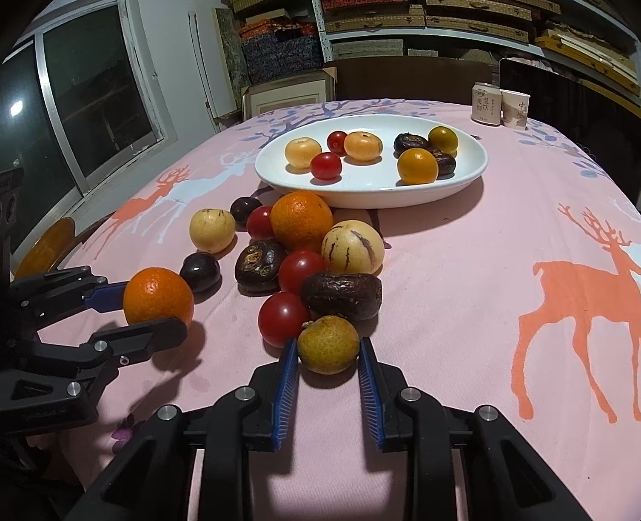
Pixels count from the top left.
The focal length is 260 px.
Input: What's the camera's distance to the spot at (161, 331)? (Unit: millimetres) Digits only.
Output: 113
Input: what's the real distance the spot at (216, 368) to the spot at (154, 89)
(Unit: millimetres) Digits only.
Output: 1603
Input: What's the z-distance of the spot at (475, 223) from the camera? (Unit: millimetres) Digits only.
Output: 190
Input: Estimate how far from the lens the small yellow-green citrus at pixel (327, 344) is. (Unit: millimetres) Digits only.
Output: 111
Input: Which would the camera see as farther away: the spot at (216, 368) or the plate at pixel (468, 176)?
Output: plate at pixel (468, 176)
Input: How far into the scene is the spot at (172, 108), counting from the camera? (Unit: millimetres) Digits only.
Output: 1127
Input: Estimate how far from the lens the spot at (272, 342) is. (Unit: millimetres) Digits only.
Output: 130
